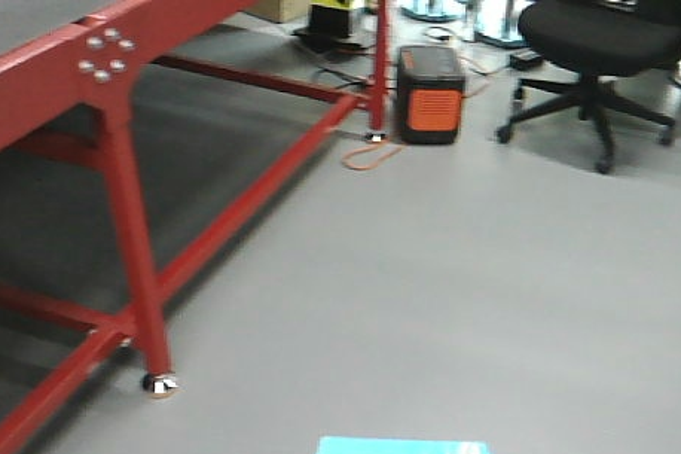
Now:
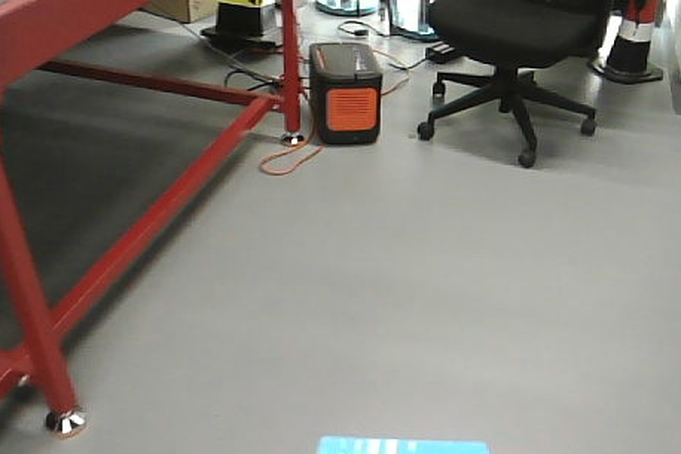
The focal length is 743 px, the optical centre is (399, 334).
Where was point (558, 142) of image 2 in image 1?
[635, 150]
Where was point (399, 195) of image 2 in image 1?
[475, 195]
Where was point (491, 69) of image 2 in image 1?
[573, 76]
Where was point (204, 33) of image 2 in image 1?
[295, 33]
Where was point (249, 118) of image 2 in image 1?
[335, 115]
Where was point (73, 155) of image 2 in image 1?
[171, 143]
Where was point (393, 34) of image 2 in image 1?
[476, 41]
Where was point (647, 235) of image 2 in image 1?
out of view
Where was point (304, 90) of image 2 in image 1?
[388, 90]
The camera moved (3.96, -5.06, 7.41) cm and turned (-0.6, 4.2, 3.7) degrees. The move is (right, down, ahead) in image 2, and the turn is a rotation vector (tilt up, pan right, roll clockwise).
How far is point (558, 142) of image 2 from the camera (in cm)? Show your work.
Same point in image 1: (635, 150)
Lens distortion: small
Corrected for the turn = (635, 150) rotated by (0.6, -4.2, -3.7) degrees = (565, 133)
Disparity in y = 133 - 142 = -9 px, too small to triangulate
Estimated depth ~ 270.1 cm
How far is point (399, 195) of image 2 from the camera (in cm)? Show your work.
Same point in image 1: (475, 195)
Lens distortion: small
Corrected for the turn = (475, 195) rotated by (0.6, -4.2, -3.7) degrees = (411, 185)
Disparity in x = 411 - 399 = 12 px
Pixels from centre = 411 - 399 = 12 px
Depth = (focal length * move right - pixels from centre * move ahead) / disparity = (743 * 3.96 - 12 * 7.41) / 12 = (2942.28 - 88.92) / 12 = 2853.36 / 12 = 237.8 cm
